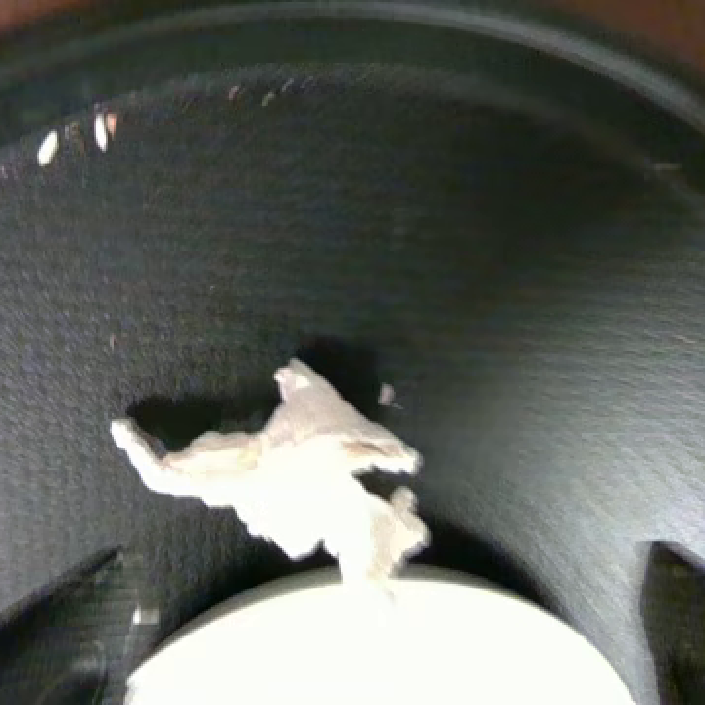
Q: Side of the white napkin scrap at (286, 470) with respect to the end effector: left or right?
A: left
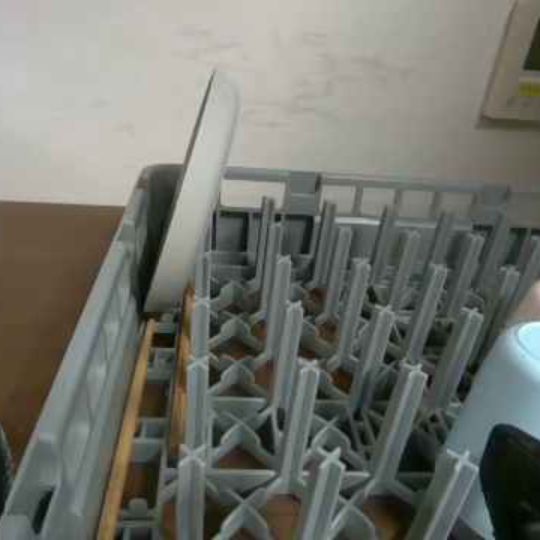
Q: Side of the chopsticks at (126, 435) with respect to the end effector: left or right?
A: left
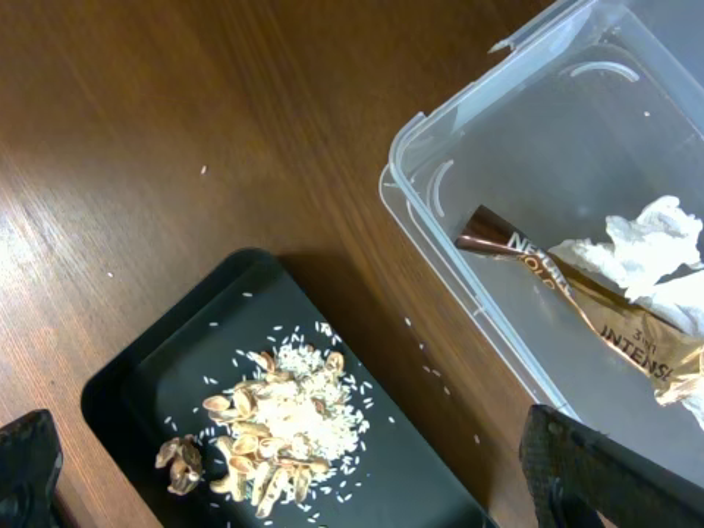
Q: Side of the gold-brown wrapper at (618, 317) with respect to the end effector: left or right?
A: right
